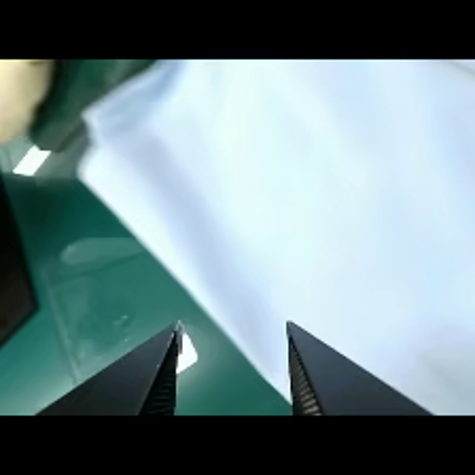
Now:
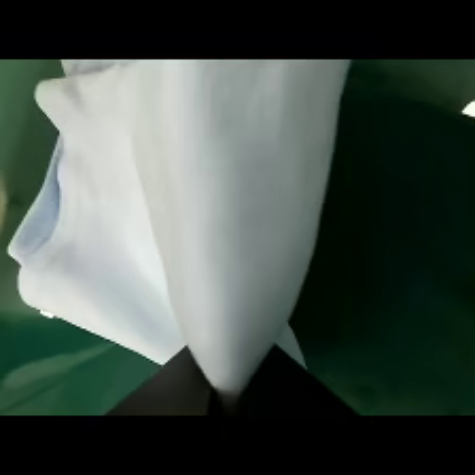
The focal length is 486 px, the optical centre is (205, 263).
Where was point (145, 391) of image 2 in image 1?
on the gripper
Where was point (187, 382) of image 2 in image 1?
on the gripper
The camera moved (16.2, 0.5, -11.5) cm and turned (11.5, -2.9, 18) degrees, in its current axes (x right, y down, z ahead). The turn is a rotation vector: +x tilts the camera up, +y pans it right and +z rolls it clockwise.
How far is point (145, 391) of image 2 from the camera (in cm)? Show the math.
Same point in image 1: it moves with the camera, so can't triangulate
Depth by eye ≈ 11.4 cm
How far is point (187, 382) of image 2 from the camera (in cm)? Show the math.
Same point in image 1: it moves with the camera, so can't triangulate
Depth by eye ≈ 11.9 cm
